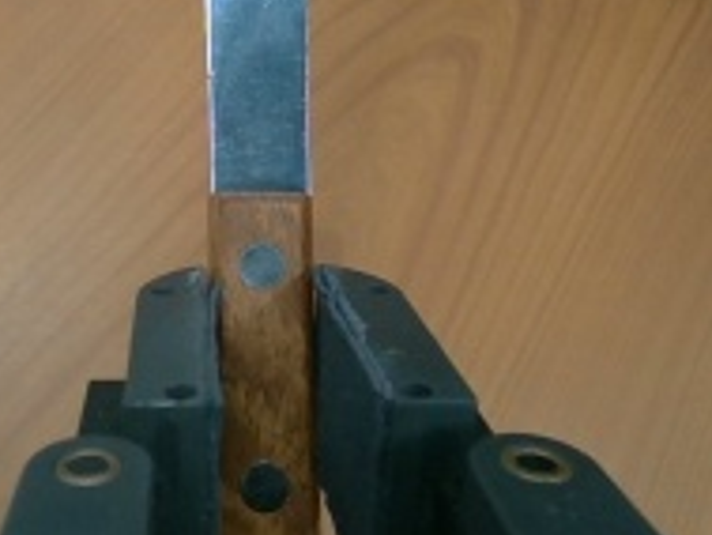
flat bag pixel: flat bag not visible
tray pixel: no tray in this image
